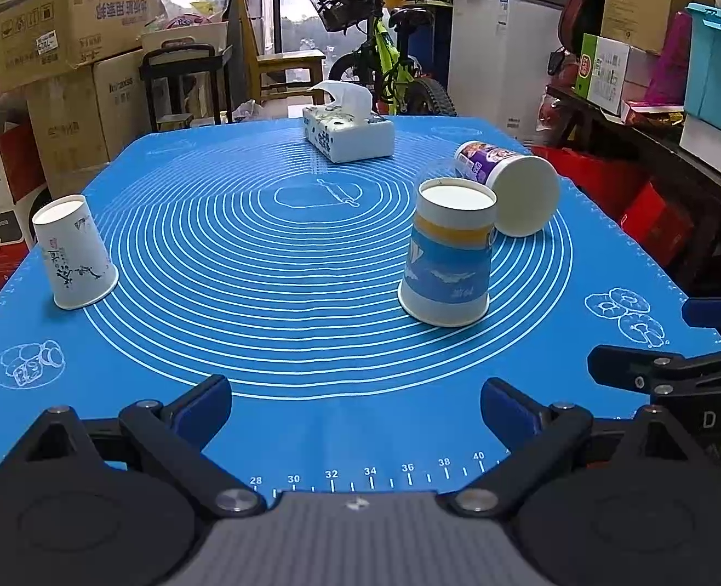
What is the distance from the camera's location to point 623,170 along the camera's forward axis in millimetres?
977

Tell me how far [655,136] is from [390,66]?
2.952 ft

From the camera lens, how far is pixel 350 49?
268.9cm

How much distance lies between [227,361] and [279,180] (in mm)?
281

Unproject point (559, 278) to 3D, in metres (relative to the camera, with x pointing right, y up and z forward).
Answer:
(0.170, 0.012, 0.322)

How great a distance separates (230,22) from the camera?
159.7cm

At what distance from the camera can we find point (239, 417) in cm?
21.7

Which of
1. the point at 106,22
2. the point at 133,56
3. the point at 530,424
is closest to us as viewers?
the point at 530,424

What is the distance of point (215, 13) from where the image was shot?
746mm

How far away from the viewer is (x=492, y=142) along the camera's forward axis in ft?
1.992

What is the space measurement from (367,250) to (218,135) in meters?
0.432

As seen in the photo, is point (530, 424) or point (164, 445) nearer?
point (164, 445)

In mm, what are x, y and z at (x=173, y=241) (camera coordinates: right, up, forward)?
(-178, 49, 360)

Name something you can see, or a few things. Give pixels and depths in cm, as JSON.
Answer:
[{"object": "white cup", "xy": [74, 252], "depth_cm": 26.1}, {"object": "blue mat", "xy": [270, 308], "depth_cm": 28.9}, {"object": "tissue box", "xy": [348, 130], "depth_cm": 48.3}, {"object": "blue cup", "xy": [448, 250], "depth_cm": 24.7}, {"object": "purple cup", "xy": [509, 185], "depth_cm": 34.0}]

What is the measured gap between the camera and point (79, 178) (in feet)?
2.639

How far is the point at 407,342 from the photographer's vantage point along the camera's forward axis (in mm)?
266

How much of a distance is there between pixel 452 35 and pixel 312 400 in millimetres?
2002

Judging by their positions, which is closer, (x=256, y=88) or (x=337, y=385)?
(x=337, y=385)
